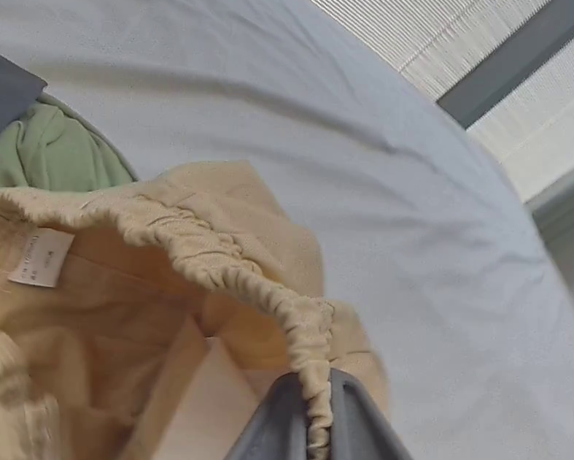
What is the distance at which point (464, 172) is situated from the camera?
3.021ft

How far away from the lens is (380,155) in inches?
23.25

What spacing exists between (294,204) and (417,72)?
1.169m

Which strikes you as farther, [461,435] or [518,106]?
[518,106]

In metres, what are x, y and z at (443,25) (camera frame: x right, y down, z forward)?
(0.547, -0.705, 1.133)

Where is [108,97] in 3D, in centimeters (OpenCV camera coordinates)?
(-14.8, -10.5, 28.1)

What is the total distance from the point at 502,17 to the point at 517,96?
313 millimetres

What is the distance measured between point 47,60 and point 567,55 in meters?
1.589

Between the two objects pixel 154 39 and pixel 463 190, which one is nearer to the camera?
pixel 154 39

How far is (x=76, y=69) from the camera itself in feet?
0.880

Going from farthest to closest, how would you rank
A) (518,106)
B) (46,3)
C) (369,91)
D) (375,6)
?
1. (518,106)
2. (375,6)
3. (369,91)
4. (46,3)

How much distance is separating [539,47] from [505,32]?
0.471 feet

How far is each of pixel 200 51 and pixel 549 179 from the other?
1.819 metres

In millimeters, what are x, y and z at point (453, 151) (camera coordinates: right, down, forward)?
(460, -210, 969)

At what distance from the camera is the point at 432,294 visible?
46.4cm

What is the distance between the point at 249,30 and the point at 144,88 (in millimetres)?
284

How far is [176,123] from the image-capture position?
32.3 cm

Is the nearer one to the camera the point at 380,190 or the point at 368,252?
the point at 368,252

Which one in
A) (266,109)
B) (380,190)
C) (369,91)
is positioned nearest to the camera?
(266,109)

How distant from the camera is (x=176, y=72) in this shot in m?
0.351

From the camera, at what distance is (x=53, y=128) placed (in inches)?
7.52

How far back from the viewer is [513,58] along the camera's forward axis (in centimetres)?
114.6

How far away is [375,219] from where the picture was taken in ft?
1.528
